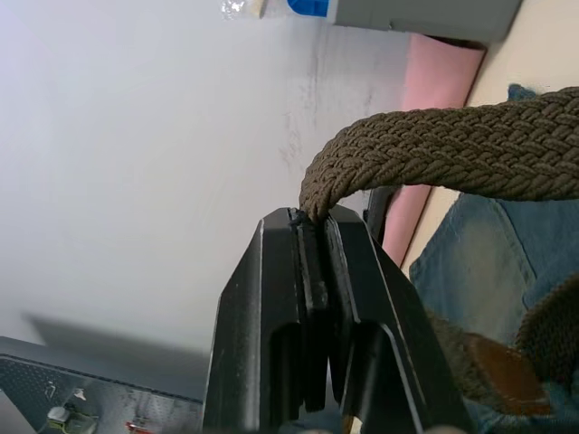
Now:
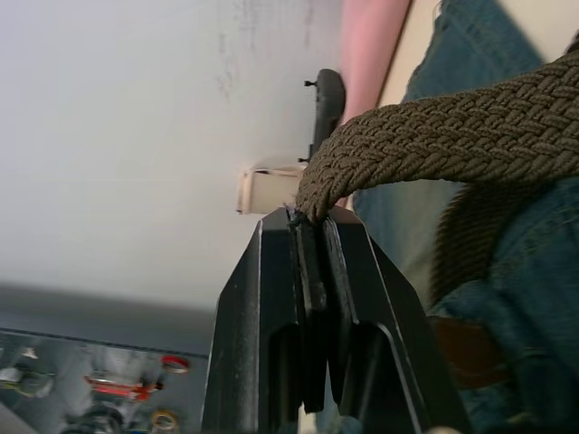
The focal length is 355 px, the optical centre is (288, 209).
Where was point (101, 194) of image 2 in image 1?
[163, 247]
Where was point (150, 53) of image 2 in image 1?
[222, 127]
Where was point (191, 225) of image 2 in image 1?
hidden
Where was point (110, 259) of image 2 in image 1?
[164, 307]
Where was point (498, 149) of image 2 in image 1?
on the gripper
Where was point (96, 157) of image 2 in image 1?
[163, 213]
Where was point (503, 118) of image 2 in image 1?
on the gripper
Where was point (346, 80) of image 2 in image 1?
hidden
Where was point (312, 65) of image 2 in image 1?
hidden
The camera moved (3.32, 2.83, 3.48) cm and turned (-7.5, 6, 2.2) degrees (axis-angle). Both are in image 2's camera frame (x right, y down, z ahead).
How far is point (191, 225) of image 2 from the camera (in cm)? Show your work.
Match in image 1: hidden, so can't triangulate
Depth by eye ≈ 86.0 cm
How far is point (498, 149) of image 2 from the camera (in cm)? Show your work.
Match in image 1: it moves with the camera, so can't triangulate
Depth by eye ≈ 7.2 cm
